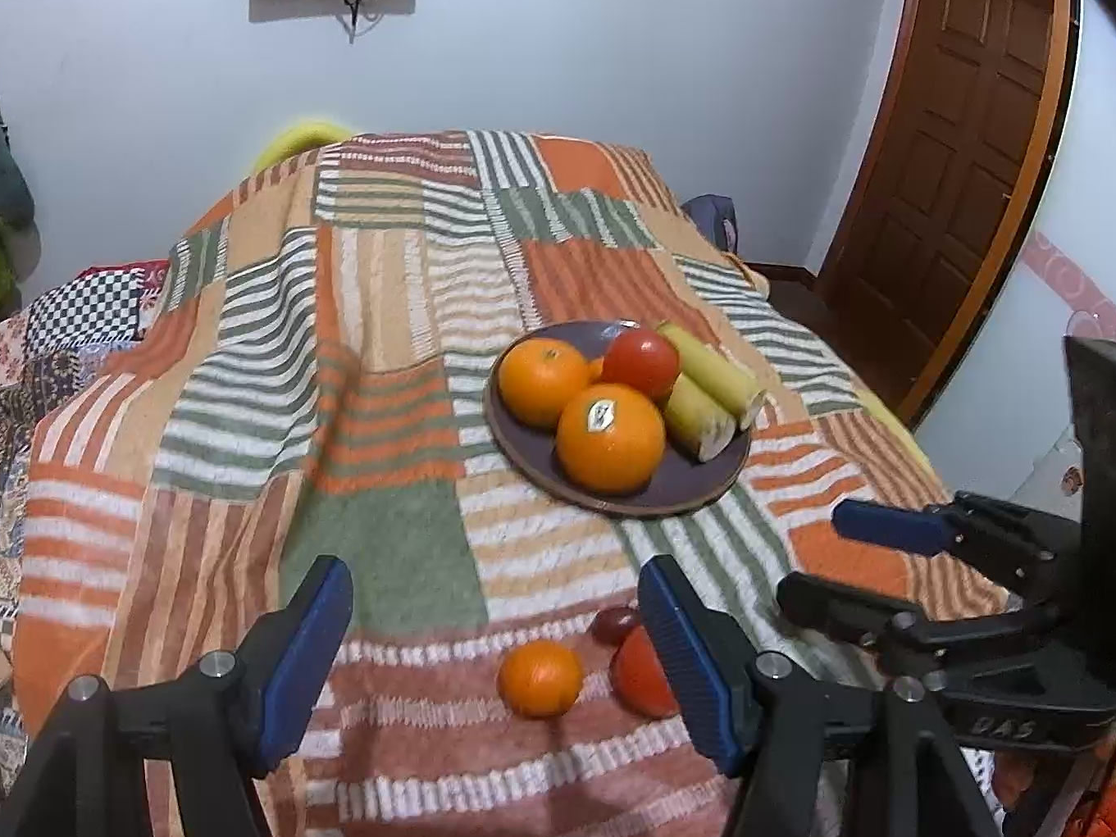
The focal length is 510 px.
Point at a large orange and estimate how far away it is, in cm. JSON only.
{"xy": [612, 431], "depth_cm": 27.7}
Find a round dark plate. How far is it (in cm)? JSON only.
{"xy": [680, 486], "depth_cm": 30.9}
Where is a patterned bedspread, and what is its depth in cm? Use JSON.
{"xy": [138, 490], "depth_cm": 25.0}
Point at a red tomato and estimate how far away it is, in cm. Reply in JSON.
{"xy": [644, 361], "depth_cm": 30.7}
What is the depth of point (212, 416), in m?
0.307
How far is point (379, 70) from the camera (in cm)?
102.0
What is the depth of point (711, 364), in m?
0.341
